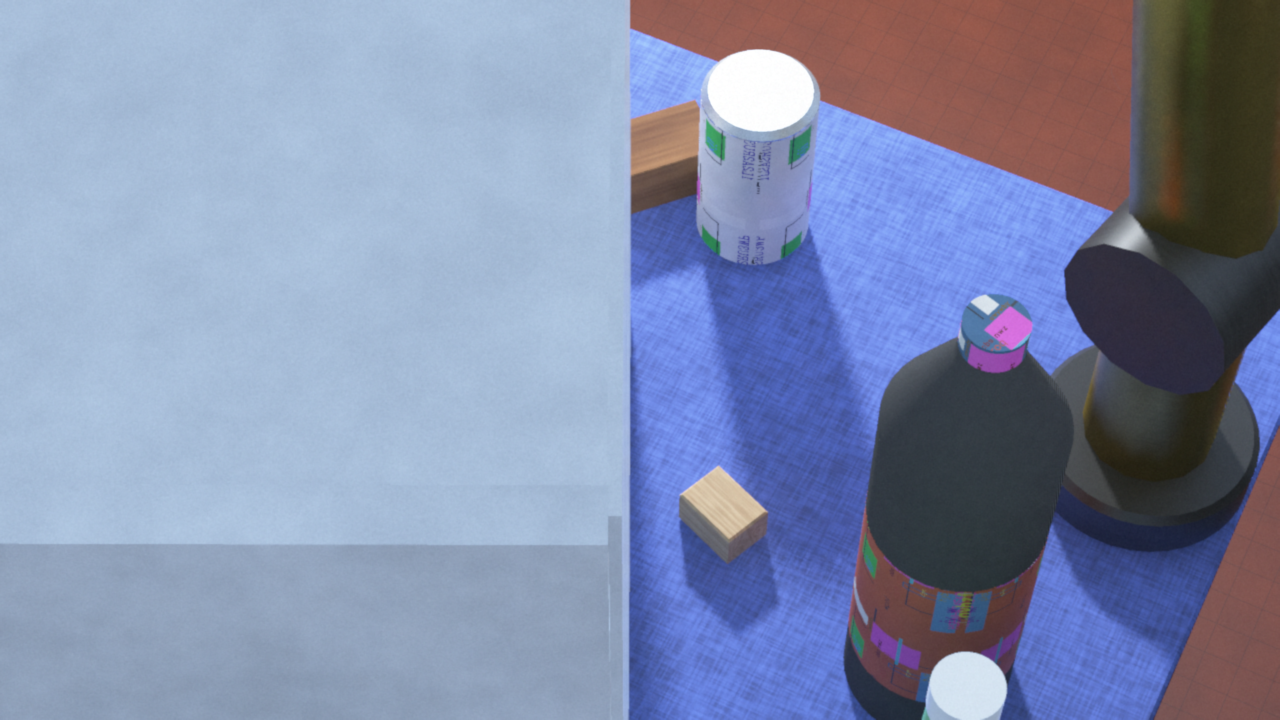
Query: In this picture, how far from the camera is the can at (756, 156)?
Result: Approximately 1.39 metres.
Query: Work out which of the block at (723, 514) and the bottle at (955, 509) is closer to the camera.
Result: The bottle.
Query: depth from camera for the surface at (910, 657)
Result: Approximately 1.24 metres.
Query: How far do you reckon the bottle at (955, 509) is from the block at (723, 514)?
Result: Approximately 0.25 metres.
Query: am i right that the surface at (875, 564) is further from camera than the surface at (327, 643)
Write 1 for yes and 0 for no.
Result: 1
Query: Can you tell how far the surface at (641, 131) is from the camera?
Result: Approximately 1.49 metres.
